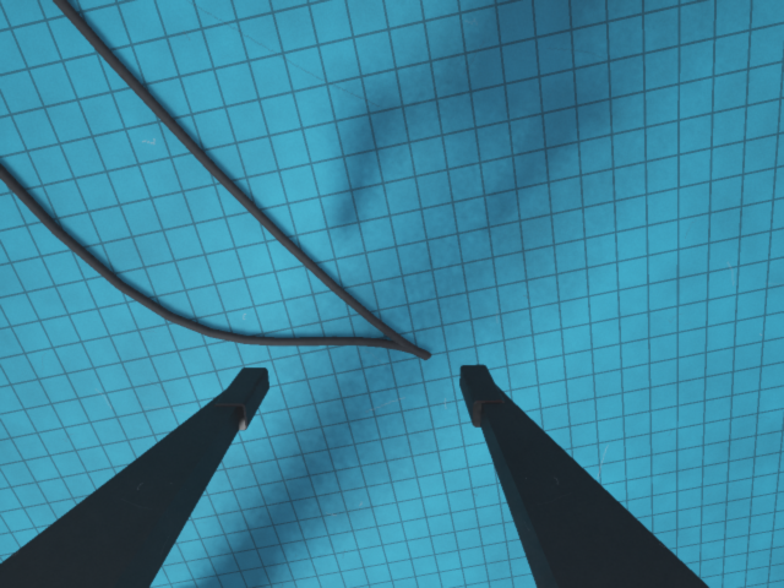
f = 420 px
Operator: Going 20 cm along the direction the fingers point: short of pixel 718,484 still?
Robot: no
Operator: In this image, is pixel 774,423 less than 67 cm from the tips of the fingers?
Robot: yes
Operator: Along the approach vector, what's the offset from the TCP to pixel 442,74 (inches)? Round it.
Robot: 3 in more.
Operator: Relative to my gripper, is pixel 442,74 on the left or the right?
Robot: Right, that's it.
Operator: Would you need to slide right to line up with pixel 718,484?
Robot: yes
